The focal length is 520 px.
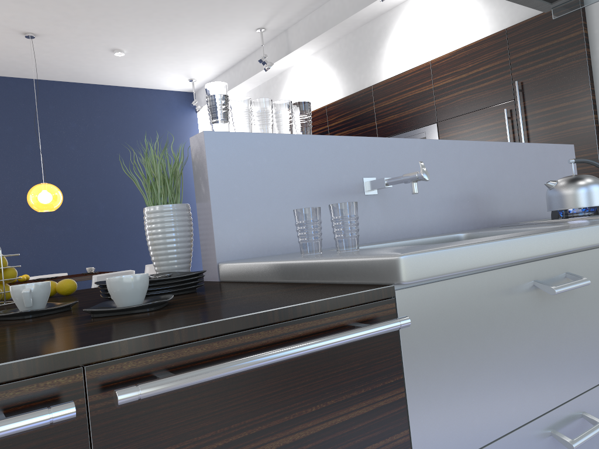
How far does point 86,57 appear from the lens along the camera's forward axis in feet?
21.5

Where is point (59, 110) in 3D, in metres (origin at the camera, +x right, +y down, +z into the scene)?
(-3.38, -1.61, 7.32)

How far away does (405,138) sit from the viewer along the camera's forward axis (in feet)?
6.68

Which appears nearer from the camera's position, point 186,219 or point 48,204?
point 186,219

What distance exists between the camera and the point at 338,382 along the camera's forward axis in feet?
2.81

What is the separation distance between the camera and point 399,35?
532 centimetres

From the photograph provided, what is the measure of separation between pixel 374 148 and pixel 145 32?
4.98 meters

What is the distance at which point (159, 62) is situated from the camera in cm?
702

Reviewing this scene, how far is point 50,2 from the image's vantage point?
5086 millimetres

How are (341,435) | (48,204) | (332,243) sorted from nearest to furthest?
(341,435)
(332,243)
(48,204)

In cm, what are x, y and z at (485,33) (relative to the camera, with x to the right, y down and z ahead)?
(162, -167, 453)

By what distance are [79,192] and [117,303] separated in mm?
7023

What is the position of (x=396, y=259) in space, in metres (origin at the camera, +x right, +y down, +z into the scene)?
(0.18, 0.06, 0.94)

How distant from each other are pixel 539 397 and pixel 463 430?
28 centimetres

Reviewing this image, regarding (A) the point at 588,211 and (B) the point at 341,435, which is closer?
(B) the point at 341,435

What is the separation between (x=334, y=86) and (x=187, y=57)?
2.14 m

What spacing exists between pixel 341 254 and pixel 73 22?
5558 mm

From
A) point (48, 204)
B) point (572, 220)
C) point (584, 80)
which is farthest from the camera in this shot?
point (48, 204)

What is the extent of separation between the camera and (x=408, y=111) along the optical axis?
17.1 ft

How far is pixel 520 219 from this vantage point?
2458 mm

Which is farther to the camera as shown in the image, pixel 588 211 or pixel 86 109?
pixel 86 109

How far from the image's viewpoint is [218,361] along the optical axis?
28.9 inches

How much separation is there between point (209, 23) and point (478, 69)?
3.10 m
